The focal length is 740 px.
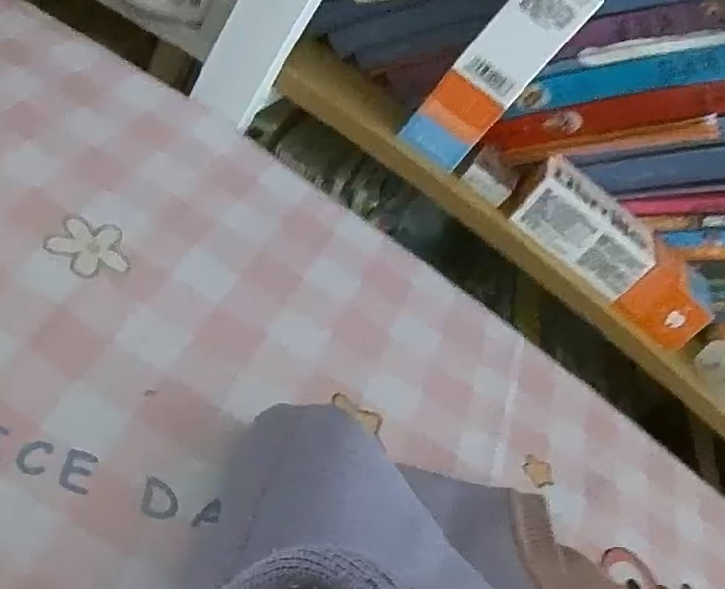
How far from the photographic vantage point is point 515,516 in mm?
309

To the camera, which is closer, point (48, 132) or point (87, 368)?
point (87, 368)

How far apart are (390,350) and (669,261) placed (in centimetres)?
21.4

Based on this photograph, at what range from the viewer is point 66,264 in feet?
0.98

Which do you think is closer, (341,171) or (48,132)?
(48,132)

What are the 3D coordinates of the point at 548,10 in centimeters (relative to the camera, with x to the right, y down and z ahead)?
(10.0, -16.4, 38.8)

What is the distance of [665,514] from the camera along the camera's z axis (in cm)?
40.3

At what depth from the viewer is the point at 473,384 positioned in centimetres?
38.7

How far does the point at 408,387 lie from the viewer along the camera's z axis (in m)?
0.36

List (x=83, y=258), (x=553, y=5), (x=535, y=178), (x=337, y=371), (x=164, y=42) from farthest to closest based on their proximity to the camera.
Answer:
(x=164, y=42)
(x=535, y=178)
(x=553, y=5)
(x=337, y=371)
(x=83, y=258)

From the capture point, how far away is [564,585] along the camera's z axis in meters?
0.29

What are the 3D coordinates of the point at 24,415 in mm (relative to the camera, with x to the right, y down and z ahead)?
(-120, 38, 239)

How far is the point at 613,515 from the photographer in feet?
1.23

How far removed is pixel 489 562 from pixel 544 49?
0.28 meters

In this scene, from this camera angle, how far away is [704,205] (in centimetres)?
46.2

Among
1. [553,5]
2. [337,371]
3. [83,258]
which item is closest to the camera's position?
[83,258]

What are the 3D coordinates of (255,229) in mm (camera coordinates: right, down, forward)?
(-55, -34, 381)

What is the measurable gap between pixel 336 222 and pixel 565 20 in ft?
0.58

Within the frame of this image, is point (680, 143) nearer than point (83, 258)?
No

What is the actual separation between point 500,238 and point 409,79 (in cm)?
12.8

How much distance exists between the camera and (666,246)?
48.1cm

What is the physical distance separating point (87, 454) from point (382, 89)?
337 millimetres

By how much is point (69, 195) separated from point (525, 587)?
0.888 feet
